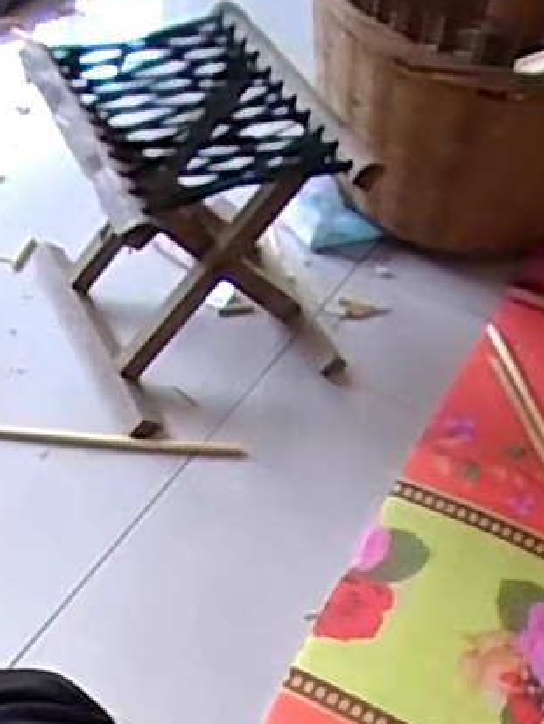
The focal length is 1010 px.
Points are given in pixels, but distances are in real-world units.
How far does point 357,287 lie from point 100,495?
35.0cm

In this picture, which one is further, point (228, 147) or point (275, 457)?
point (275, 457)

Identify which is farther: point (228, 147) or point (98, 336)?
point (98, 336)

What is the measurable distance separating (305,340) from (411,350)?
0.12m

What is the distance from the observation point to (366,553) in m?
0.87

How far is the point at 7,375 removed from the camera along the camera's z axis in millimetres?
964

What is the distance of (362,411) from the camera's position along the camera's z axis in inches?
38.98

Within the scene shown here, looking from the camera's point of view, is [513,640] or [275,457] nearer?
[513,640]

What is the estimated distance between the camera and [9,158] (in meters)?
1.17

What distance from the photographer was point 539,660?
0.80 m

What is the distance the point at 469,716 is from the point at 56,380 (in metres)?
0.47

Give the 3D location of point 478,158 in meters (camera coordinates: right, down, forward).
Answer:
(0.195, -0.192, 1.007)

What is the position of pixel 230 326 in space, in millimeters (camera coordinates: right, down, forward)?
(-43, -36, 1043)

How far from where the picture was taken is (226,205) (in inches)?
39.55

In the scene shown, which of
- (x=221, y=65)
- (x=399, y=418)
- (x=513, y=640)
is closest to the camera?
(x=513, y=640)

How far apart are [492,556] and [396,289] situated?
32.3 centimetres

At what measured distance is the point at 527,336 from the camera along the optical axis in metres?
1.03

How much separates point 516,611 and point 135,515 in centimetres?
34.1

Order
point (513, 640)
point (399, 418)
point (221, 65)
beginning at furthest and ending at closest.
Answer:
point (399, 418)
point (221, 65)
point (513, 640)

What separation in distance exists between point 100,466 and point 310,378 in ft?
0.71

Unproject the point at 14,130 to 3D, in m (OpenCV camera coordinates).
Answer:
(-0.300, -0.270, 1.185)

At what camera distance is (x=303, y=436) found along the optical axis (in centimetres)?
96.9

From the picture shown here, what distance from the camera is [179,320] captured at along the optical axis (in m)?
0.94
